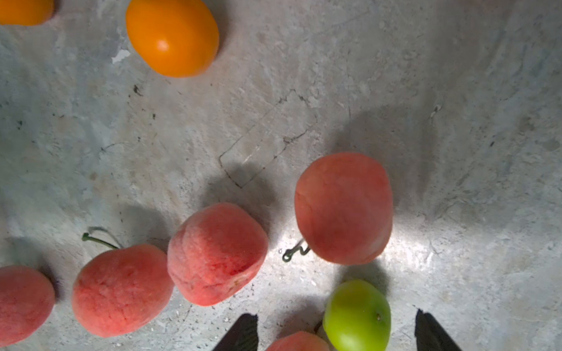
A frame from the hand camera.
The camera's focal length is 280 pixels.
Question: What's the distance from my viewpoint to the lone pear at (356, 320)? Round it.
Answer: 12 centimeters

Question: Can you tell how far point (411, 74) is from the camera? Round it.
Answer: 11 centimeters

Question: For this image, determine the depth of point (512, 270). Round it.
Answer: 11 centimeters

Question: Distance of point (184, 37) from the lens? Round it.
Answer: 11 centimeters

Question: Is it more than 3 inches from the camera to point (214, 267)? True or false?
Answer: true

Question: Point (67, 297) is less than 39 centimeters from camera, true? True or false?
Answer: true

